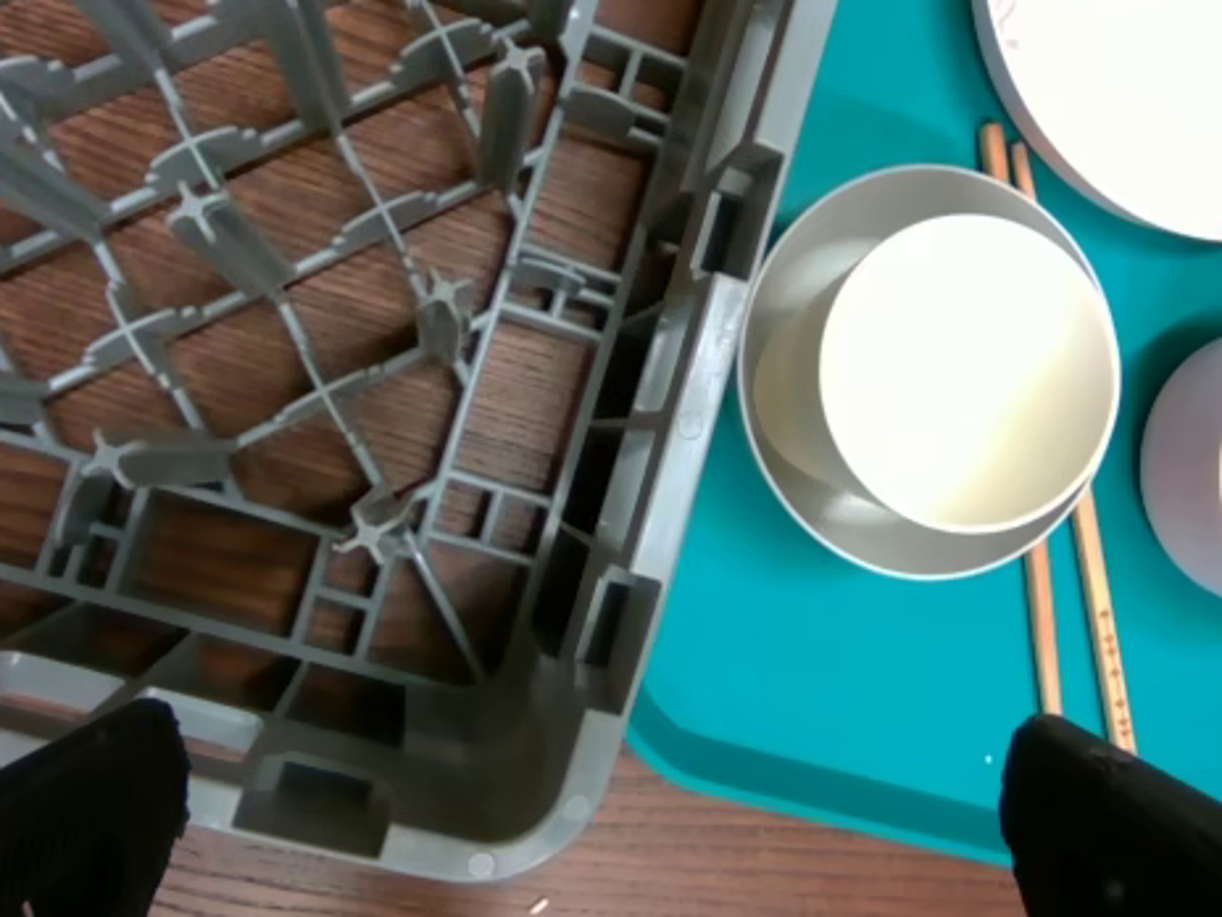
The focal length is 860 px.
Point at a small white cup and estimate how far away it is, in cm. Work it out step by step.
Location: (938, 378)
Opposite edges: (835, 487), (1087, 275)
Span in pixels = sqrt((1087 - 835)^2 + (487 - 275)^2) = 329 px
Actual span ≈ 7.9 cm
Distance = focal length * actual span / span in pixels = 860 * 7.9 / 329 = 20.7 cm
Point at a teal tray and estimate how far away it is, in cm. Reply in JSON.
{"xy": [838, 689], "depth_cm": 29.1}
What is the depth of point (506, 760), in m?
0.205
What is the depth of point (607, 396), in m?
0.267
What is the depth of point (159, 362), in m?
0.232
